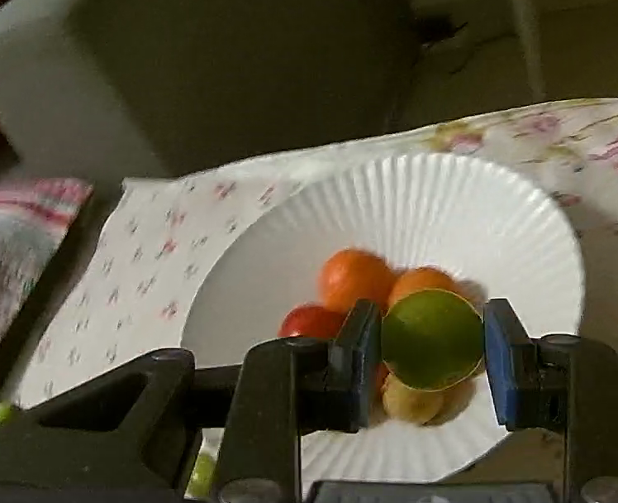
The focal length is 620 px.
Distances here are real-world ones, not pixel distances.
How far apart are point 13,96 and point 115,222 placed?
0.157 meters

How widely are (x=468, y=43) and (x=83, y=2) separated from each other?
35.88 inches

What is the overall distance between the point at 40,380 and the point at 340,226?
10.37 inches

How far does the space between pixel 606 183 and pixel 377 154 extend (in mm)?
170

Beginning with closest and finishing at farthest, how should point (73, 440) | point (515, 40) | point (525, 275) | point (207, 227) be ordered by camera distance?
point (73, 440), point (525, 275), point (207, 227), point (515, 40)

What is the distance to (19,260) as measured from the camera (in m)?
0.488

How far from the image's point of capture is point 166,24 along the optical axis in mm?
513

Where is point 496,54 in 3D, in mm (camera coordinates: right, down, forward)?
(360, -382, 1111)

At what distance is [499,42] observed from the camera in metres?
1.138

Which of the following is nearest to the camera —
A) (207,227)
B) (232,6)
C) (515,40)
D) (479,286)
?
(479,286)

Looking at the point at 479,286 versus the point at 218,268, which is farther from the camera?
the point at 218,268

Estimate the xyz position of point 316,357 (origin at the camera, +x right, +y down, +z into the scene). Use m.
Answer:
(0.001, 0.018, 0.106)

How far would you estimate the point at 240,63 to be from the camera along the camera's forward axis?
0.612m

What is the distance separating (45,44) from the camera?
45.1 centimetres

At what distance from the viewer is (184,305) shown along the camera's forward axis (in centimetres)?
42.6

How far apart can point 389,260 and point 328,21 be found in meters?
0.534

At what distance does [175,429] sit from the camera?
0.275 ft

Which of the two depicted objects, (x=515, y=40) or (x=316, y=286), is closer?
(x=316, y=286)

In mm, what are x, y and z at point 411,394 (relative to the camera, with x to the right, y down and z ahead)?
(41, 61, 254)

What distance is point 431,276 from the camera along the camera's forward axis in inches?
11.77

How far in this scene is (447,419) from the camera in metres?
0.258

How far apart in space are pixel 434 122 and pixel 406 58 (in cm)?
15.8

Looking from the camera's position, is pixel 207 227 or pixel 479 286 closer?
pixel 479 286
